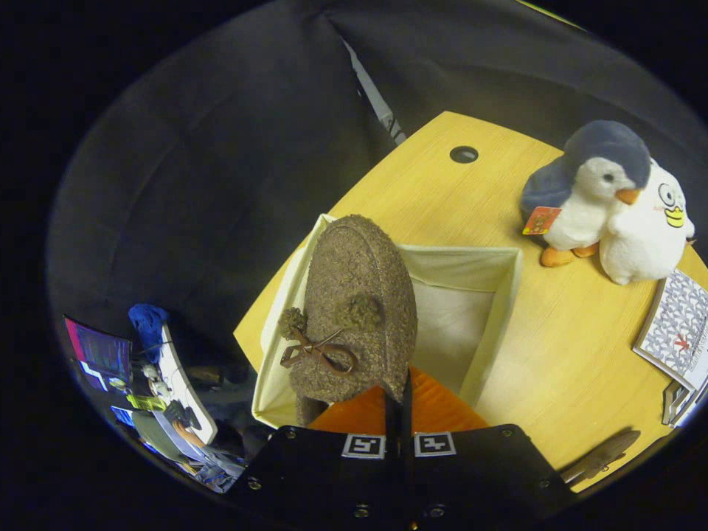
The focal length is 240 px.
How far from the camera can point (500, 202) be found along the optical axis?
0.324 m

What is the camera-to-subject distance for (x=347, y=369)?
0.110 m

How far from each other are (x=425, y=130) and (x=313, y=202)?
505 millimetres

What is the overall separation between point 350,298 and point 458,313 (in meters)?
0.224

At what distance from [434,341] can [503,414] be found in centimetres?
16.1

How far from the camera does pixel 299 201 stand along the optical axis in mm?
821

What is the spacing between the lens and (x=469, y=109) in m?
0.437

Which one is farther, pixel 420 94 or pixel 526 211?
pixel 420 94

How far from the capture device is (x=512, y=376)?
233mm

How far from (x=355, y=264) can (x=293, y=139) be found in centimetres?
68.9

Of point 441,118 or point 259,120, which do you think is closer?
point 441,118

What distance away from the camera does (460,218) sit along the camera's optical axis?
0.346 metres

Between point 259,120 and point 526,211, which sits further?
point 259,120

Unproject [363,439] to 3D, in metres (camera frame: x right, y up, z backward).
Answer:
(0.000, -0.067, -0.062)

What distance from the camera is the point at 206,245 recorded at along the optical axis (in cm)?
70.6

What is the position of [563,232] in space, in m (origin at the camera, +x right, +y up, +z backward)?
(0.237, 0.048, -0.199)

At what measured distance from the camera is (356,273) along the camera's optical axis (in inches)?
5.16

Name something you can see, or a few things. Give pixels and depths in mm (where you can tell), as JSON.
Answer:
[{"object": "bow", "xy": [316, 349], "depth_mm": 125}, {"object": "wooden table", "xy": [568, 368], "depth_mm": 195}, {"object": "open cream fabric storage box", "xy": [502, 296]}]
